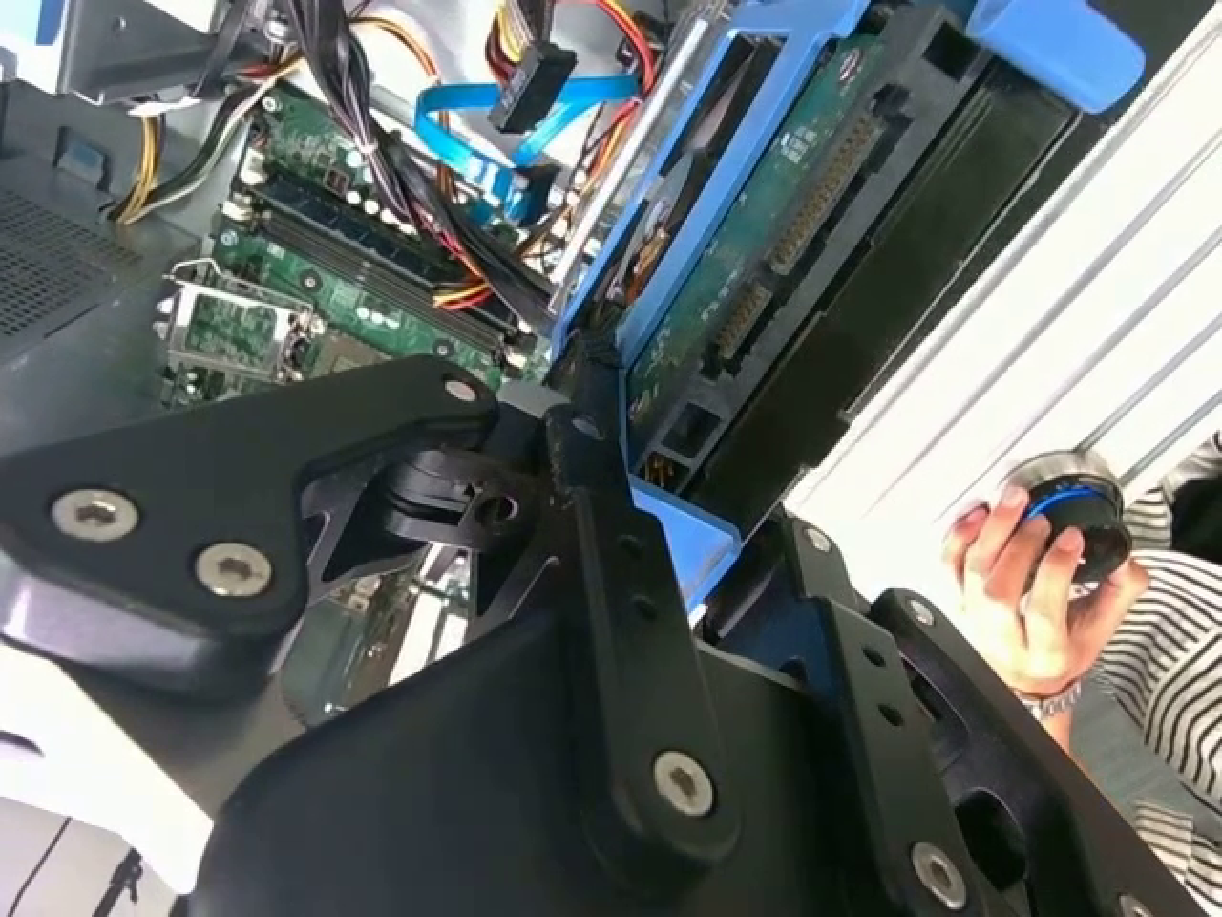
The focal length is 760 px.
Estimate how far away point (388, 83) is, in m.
0.346
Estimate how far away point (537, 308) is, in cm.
31.5
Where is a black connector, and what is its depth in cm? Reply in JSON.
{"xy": [531, 90], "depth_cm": 18.9}
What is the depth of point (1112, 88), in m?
0.095
